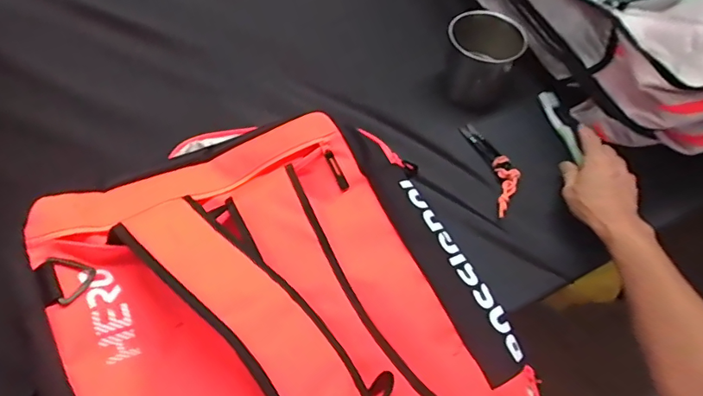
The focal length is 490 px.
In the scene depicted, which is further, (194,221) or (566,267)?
(566,267)

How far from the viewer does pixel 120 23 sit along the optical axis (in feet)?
2.48

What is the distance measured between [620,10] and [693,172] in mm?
285

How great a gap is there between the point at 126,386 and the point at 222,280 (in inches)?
4.84

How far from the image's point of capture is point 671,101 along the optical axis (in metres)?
0.55

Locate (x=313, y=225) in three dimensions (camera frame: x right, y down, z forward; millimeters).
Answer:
(-40, 29, 511)

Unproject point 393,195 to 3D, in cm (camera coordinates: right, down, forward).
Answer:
(4.8, -0.2, 55.1)

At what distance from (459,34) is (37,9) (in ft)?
2.20

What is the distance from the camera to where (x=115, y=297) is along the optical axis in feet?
1.53

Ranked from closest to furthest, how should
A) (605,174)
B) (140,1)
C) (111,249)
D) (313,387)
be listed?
1. (313,387)
2. (111,249)
3. (605,174)
4. (140,1)

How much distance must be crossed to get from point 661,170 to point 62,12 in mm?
951

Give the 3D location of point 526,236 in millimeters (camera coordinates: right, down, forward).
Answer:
(214, 47, 594)

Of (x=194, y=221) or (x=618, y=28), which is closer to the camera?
(x=194, y=221)

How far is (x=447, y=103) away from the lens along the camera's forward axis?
0.71 m

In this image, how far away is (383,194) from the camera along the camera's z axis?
0.56 metres

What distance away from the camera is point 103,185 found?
0.52 meters

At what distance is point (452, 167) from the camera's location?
2.077 feet

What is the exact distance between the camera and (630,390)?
1234 mm

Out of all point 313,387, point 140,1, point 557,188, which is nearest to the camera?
point 313,387

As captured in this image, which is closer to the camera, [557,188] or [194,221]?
[194,221]

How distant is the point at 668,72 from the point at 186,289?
1.885 ft

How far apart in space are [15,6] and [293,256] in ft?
2.22

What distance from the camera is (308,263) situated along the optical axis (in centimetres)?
49.1
